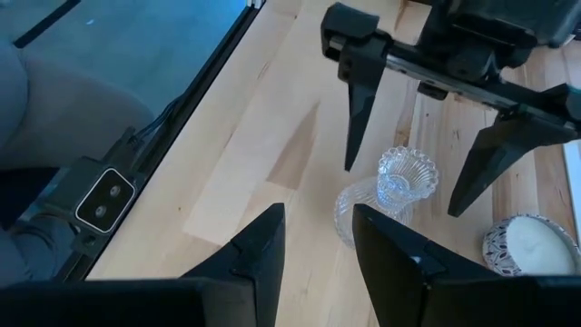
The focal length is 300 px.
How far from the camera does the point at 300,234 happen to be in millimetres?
257

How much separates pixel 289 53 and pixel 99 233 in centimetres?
28.0

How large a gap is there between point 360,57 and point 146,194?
0.217 m

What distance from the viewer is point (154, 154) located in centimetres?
28.6

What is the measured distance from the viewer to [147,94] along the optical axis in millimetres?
1374

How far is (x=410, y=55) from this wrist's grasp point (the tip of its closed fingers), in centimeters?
14.0

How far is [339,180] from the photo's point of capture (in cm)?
28.5

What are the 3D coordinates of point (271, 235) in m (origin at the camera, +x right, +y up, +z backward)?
(-0.006, -0.019, -0.077)

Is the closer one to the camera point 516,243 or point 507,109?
point 507,109

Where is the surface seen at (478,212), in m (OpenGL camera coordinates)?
(0.172, -0.046, -0.277)

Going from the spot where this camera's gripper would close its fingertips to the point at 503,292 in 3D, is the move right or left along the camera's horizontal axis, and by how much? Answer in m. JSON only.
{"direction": "right", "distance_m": 0.018}

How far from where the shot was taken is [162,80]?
4.668 feet

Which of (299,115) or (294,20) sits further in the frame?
(294,20)

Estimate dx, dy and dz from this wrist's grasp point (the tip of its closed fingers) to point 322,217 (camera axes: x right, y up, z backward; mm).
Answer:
(13, -30, -156)

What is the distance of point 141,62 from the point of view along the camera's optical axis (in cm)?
147.5

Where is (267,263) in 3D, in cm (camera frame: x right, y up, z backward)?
(-0.7, -2.4, -6.9)

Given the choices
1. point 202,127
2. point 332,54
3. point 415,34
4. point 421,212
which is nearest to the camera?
point 332,54

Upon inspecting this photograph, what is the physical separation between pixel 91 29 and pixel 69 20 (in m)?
0.158

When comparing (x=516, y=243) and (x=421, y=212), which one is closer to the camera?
(x=516, y=243)

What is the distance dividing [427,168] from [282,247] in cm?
14.0

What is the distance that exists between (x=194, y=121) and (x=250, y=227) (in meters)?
0.254

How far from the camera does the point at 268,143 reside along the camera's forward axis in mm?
302

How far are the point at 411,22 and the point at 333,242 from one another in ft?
1.115

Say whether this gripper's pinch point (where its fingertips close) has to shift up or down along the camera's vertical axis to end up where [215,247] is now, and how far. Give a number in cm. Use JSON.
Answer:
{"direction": "down", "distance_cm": 5.2}

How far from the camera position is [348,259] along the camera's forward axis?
0.249 metres

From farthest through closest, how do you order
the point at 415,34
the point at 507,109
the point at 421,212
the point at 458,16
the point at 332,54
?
the point at 415,34, the point at 421,212, the point at 332,54, the point at 507,109, the point at 458,16

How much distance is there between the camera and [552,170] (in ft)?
0.998
